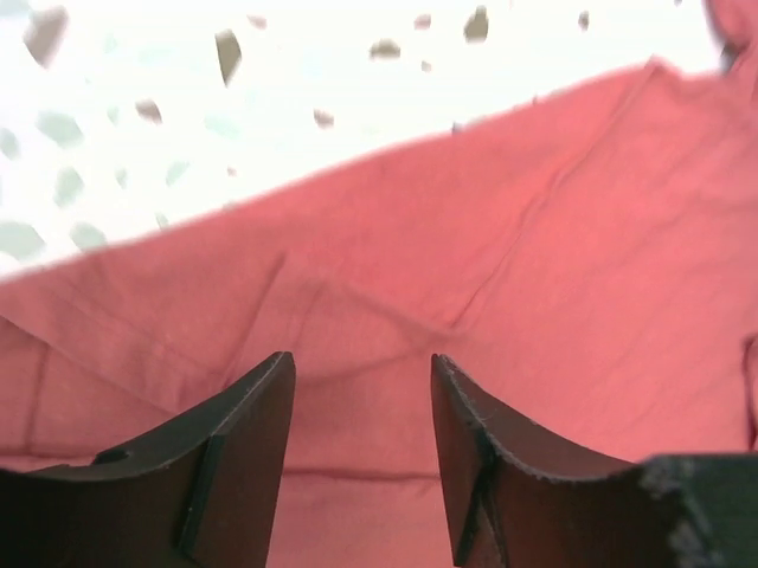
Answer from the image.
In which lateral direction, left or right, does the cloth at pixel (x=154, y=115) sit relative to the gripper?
left
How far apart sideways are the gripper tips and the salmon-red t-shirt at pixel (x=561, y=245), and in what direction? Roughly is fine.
right 0.11 meters
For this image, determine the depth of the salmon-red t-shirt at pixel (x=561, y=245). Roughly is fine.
0.26 meters
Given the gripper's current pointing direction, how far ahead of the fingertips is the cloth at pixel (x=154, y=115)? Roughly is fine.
0.11 meters
